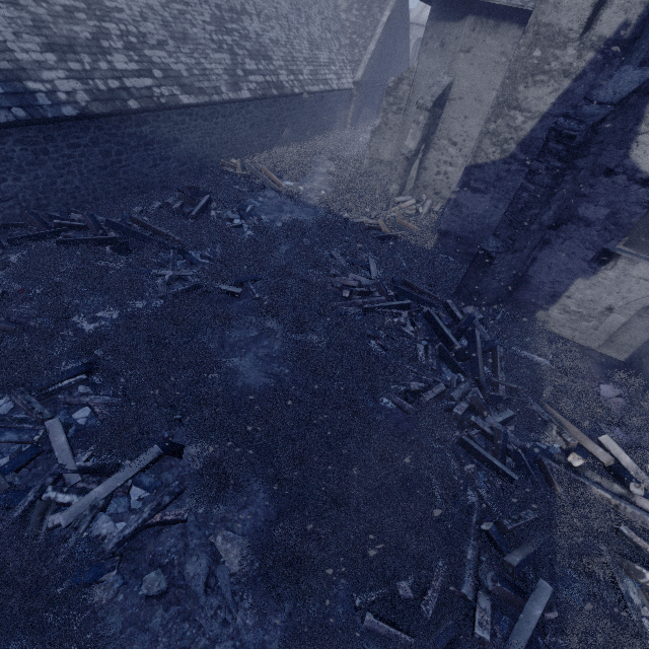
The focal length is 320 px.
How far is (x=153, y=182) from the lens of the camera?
39.5ft

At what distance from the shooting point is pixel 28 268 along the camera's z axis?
26.3ft

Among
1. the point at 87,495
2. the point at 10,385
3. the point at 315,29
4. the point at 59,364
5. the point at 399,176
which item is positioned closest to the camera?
the point at 87,495

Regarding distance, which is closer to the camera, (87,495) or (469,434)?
(87,495)

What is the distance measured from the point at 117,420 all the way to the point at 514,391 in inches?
318

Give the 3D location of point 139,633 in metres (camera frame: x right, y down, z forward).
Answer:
(-2.26, 3.76, 3.96)

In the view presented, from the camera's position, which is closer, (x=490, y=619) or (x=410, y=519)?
(x=490, y=619)

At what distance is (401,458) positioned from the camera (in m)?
5.83

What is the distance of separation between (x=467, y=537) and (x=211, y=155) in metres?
15.6

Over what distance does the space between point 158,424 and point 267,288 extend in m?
4.39

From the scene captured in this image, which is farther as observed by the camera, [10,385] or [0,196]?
[0,196]

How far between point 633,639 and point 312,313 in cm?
762

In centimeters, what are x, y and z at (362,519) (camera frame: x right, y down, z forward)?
(59, 302, 502)

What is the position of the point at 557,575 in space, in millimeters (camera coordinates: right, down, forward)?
(3620, 3903, 5047)

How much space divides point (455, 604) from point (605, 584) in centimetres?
257

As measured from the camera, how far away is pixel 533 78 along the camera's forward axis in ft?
29.2

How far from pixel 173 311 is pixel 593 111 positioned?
9858 mm

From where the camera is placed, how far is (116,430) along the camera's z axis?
17.8 feet

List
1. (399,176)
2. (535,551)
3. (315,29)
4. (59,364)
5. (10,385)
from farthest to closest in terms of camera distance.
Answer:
1. (315,29)
2. (399,176)
3. (59,364)
4. (10,385)
5. (535,551)

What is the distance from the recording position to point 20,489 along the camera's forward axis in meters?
4.82

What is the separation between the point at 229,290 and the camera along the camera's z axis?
870 centimetres

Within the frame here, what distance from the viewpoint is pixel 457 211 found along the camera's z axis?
1156cm

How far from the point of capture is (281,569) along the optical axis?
4.55m
